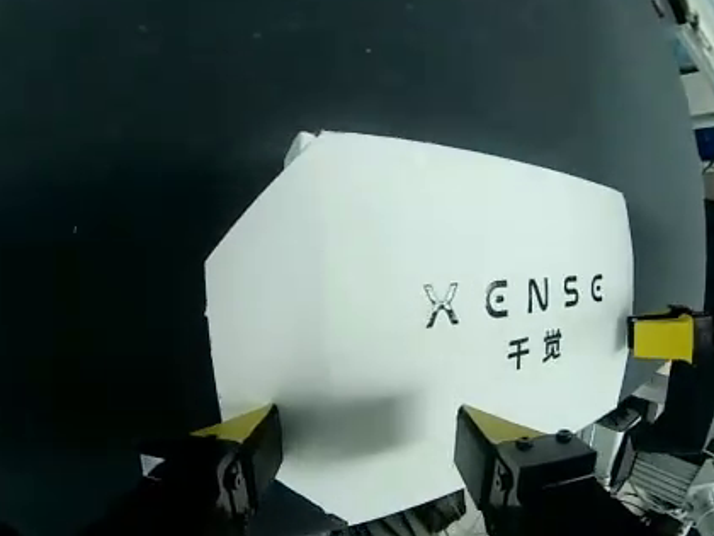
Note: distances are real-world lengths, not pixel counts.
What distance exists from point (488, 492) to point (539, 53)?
10.84 inches

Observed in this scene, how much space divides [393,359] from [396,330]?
1.2cm

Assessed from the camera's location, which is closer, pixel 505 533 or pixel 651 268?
pixel 505 533

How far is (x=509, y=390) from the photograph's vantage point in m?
0.157

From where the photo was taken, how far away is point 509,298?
0.505 ft

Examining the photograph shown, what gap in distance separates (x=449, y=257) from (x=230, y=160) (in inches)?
3.92

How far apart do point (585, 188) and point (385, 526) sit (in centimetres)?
101.1

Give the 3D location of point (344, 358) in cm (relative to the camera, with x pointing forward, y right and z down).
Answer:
(12.9, -0.5, 3.3)

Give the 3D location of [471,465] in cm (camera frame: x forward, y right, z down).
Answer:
(9.2, 3.4, 5.9)

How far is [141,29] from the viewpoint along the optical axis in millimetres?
119

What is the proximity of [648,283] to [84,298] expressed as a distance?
0.433 metres

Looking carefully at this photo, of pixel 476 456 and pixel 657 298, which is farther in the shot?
pixel 657 298

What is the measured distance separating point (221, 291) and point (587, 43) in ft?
1.184

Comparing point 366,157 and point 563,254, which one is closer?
point 366,157

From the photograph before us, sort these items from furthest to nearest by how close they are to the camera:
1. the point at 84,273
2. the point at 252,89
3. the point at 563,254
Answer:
the point at 563,254 → the point at 252,89 → the point at 84,273

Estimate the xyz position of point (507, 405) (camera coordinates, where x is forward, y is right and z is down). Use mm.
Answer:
(157, 75, 68)

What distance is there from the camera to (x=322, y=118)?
0.501ft

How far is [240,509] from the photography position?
73 mm

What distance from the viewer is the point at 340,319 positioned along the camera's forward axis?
129 mm

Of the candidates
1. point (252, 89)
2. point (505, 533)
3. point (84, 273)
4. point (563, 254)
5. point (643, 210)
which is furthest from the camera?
point (643, 210)

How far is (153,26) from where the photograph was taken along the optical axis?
12.1 cm

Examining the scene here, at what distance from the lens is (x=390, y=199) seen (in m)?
0.133

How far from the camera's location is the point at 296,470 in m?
0.127
